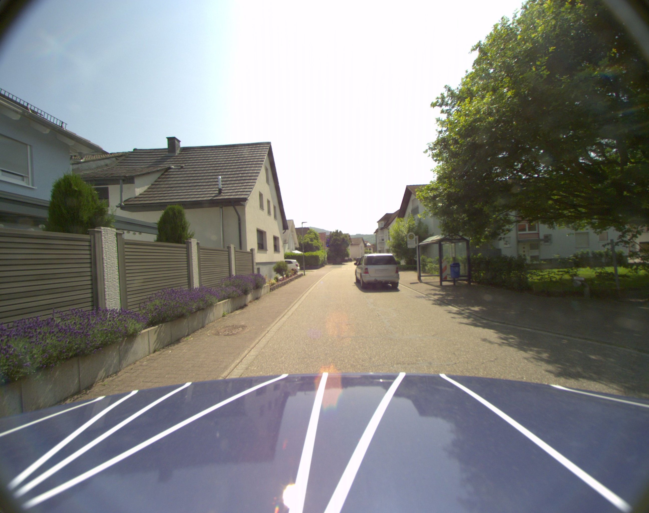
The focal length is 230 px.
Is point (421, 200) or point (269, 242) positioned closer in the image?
point (421, 200)

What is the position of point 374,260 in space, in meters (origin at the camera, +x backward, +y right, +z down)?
(-10.46, 2.23, 0.06)

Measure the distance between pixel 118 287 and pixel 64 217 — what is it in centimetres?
130

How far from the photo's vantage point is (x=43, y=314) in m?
2.98

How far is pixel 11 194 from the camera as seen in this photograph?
6431 millimetres

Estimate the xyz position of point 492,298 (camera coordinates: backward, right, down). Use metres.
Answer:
(-8.15, 5.97, 1.40)

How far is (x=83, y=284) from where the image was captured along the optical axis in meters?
3.45

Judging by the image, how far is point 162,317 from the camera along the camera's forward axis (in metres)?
4.18

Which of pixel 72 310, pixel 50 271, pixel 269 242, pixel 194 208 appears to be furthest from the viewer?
pixel 269 242

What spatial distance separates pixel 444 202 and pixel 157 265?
9.77 meters

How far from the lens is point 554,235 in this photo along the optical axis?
888 inches

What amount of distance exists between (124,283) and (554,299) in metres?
11.5

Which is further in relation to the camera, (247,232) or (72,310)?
(247,232)

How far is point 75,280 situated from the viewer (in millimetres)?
3350

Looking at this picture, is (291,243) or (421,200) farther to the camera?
(291,243)

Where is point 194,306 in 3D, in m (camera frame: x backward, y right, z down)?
(-4.88, -2.80, 1.02)

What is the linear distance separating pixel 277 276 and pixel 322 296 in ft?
26.6

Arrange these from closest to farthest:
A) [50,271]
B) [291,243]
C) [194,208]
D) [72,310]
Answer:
[50,271] < [72,310] < [194,208] < [291,243]

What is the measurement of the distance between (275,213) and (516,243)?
76.7 feet

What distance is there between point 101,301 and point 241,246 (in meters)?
7.89

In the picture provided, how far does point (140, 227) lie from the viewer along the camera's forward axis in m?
6.33

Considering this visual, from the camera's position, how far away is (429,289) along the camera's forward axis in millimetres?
10905

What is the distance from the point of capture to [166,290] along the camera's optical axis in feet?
16.8
